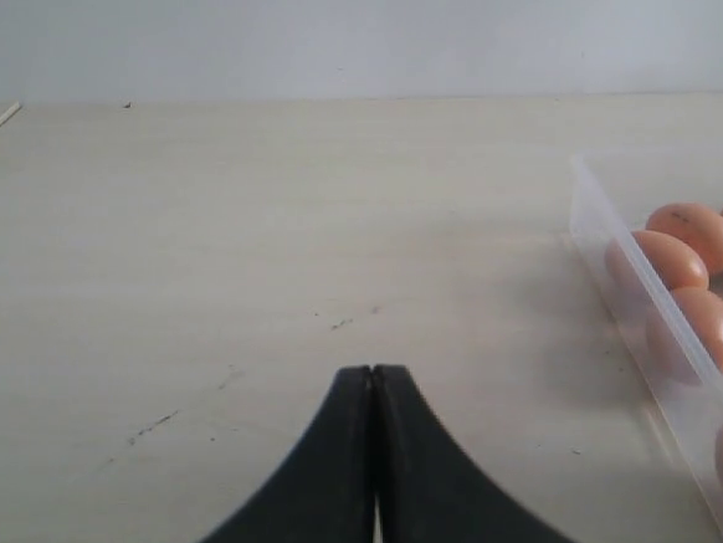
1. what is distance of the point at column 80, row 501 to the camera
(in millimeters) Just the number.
284
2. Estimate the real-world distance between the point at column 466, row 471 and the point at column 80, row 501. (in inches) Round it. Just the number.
10
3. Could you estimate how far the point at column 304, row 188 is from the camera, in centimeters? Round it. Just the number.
50
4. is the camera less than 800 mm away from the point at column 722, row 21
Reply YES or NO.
YES.
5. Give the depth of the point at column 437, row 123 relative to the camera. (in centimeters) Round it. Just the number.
61
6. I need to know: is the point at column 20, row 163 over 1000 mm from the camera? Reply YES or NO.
NO.
